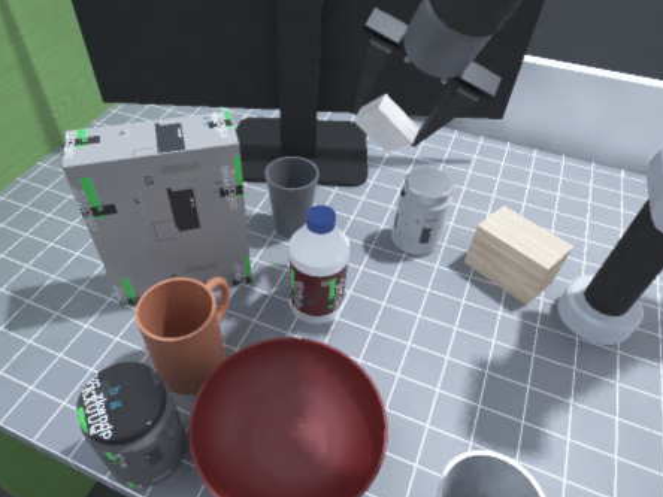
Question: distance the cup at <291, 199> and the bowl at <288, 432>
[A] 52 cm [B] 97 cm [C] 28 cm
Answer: [C] 28 cm

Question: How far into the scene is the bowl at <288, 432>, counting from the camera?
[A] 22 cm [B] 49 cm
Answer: [B] 49 cm

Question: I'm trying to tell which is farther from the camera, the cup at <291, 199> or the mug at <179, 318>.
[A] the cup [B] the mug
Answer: [A] the cup

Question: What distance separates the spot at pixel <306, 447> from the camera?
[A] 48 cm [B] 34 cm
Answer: [A] 48 cm

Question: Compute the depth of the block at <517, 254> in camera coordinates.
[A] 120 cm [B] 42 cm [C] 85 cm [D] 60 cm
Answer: [D] 60 cm

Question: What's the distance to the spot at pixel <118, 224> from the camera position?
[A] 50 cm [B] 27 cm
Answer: [A] 50 cm

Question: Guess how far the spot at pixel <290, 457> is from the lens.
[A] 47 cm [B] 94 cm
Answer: [A] 47 cm

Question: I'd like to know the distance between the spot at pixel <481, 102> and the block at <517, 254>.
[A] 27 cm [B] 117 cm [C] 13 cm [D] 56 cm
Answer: [A] 27 cm

